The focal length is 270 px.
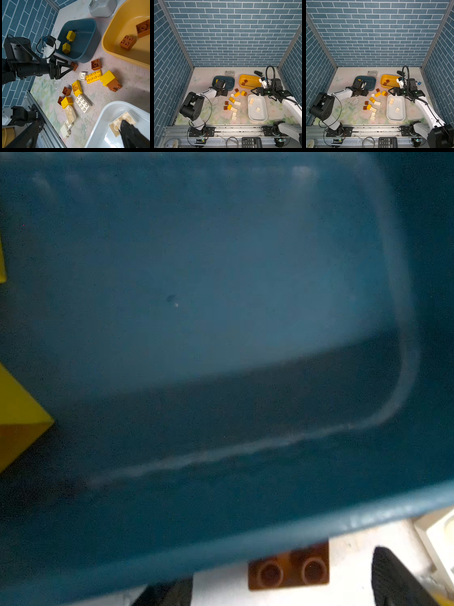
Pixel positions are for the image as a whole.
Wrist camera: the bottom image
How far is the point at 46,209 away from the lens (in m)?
0.137

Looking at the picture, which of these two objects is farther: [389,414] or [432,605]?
[389,414]

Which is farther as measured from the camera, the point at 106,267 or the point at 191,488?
the point at 106,267

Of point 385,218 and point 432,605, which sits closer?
point 432,605

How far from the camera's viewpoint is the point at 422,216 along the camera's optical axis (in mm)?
110

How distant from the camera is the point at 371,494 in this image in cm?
5.9

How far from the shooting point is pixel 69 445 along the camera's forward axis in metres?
0.123

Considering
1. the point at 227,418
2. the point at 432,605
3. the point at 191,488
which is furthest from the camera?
the point at 227,418

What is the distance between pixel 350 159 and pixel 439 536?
0.177m

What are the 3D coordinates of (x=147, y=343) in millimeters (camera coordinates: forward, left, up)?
(127, 32, 13)

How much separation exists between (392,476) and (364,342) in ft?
0.239

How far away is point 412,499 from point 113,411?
0.112 metres

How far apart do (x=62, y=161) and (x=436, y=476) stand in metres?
0.181

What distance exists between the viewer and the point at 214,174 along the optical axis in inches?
5.42

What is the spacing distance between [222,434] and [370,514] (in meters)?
0.073

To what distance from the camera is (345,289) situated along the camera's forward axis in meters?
0.126

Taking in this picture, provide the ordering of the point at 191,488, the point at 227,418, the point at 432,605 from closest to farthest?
the point at 432,605
the point at 191,488
the point at 227,418

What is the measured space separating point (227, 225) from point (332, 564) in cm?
15.3

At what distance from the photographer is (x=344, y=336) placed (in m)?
0.123

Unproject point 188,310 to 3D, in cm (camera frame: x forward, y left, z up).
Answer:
(12.9, 1.6, 2.8)

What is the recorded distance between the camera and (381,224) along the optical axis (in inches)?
5.06

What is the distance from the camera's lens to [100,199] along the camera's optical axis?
13.7cm

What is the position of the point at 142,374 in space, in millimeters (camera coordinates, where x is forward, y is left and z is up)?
(125, 34, 1)
